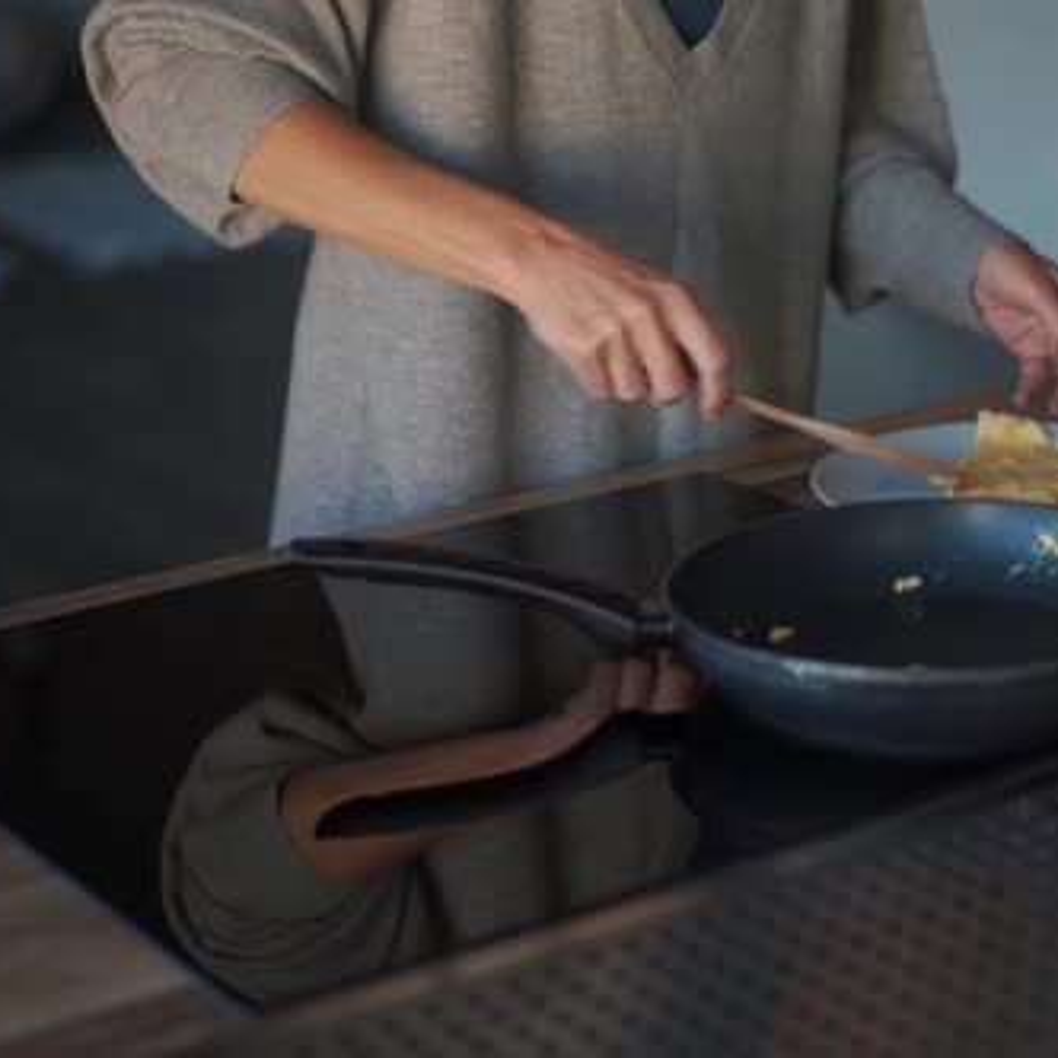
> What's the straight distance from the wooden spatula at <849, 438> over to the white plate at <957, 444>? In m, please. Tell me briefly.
Somewhere around 0.12m.
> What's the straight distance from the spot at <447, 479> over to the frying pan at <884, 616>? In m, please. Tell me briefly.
Somewhere around 0.54m.
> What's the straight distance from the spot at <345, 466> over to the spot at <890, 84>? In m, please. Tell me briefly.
Somewhere around 0.47m.
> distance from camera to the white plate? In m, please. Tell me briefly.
The depth is 2.37m.
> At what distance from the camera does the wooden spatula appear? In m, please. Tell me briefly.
Around 2.28m.
